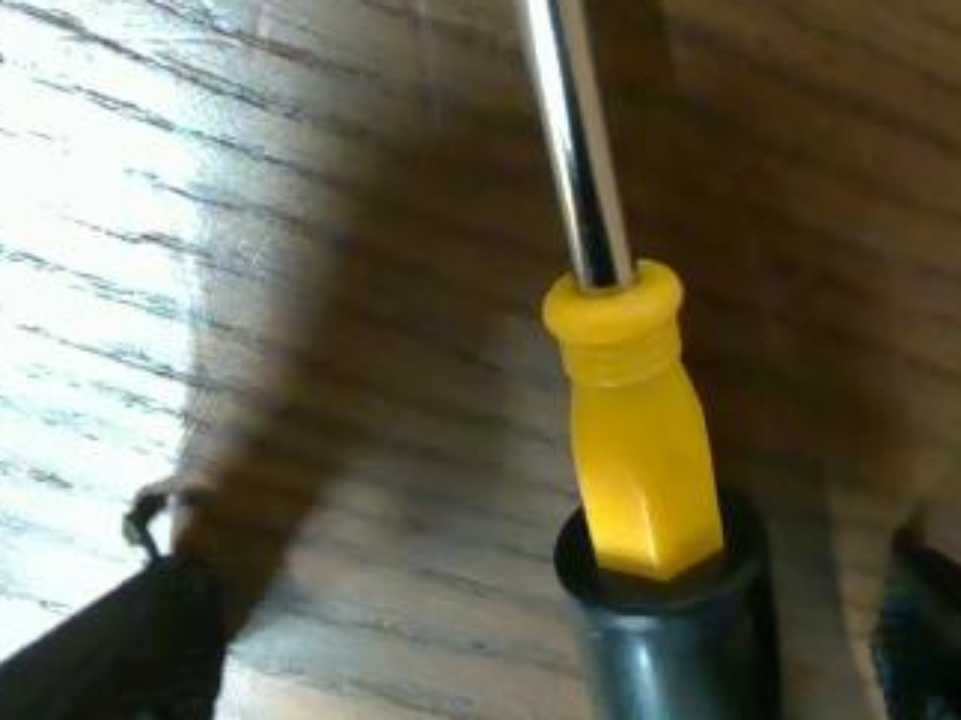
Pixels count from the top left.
how far is the screwdriver at [664, 537] away from the gripper tips
(Unit: millimetres) Answer in JSON.
=> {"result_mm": 26}
